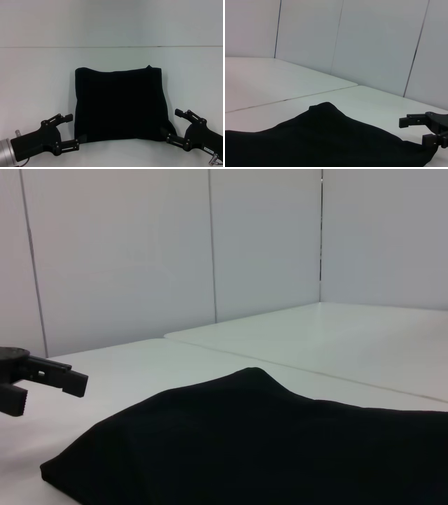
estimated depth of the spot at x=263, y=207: 1.091 m
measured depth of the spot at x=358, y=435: 0.389 m
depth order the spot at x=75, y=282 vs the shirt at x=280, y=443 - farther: The spot at x=75, y=282
